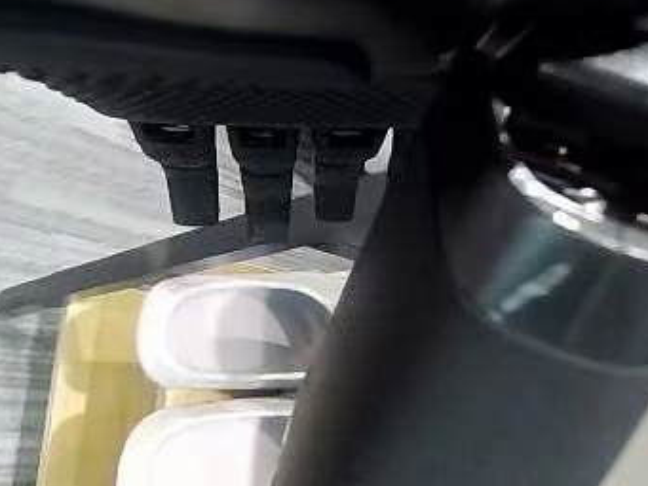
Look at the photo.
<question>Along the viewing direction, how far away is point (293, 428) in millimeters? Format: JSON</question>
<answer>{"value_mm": 85}</answer>
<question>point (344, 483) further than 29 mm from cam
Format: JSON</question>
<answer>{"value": true}</answer>
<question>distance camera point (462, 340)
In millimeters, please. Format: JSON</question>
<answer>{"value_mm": 58}</answer>
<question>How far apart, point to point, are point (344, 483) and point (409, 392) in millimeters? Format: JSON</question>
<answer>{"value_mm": 18}</answer>
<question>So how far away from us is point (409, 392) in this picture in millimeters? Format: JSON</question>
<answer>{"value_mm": 63}</answer>
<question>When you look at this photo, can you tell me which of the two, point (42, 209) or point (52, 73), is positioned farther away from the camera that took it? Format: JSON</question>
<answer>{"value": "point (42, 209)"}</answer>
